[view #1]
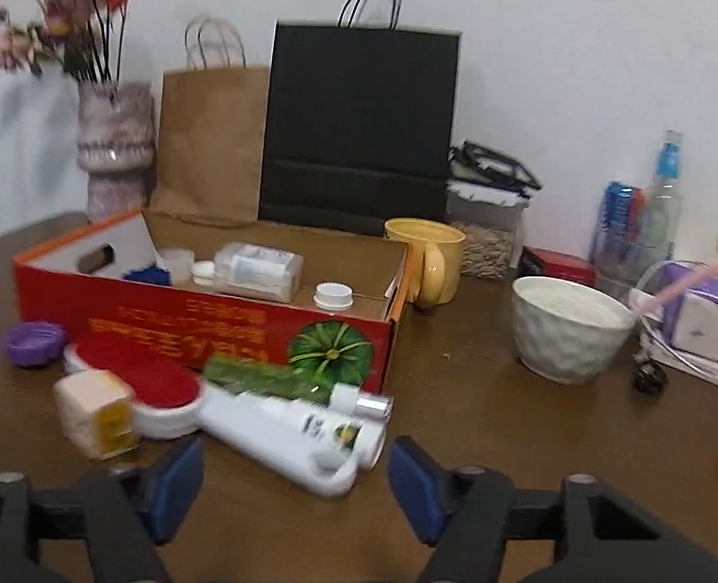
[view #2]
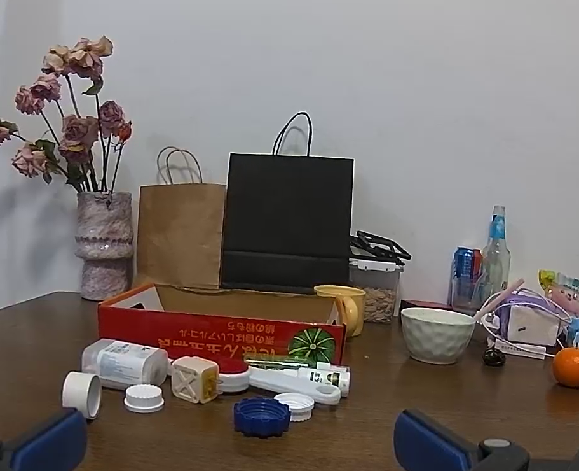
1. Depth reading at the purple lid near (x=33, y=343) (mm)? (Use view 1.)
About 345 millimeters.
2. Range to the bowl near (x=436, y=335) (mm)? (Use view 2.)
661 millimeters from the camera.
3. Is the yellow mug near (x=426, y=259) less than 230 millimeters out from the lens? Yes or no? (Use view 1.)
No.
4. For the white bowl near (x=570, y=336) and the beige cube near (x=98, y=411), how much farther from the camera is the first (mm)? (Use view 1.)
by 146 millimeters
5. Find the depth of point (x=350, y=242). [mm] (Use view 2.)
It's roughly 944 millimeters from the lens.
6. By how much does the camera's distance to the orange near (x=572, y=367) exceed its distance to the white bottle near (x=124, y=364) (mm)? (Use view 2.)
The orange near (x=572, y=367) sits 100 millimeters further back.
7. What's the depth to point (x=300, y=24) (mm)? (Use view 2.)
Depth: 1047 millimeters.
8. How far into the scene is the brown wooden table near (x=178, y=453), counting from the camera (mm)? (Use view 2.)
Somewhere near 361 millimeters.
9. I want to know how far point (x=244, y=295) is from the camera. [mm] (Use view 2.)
Close to 812 millimeters.
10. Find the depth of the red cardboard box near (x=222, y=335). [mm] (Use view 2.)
586 millimeters or so.
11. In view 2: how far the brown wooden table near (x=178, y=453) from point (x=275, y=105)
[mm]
approx 849 millimeters
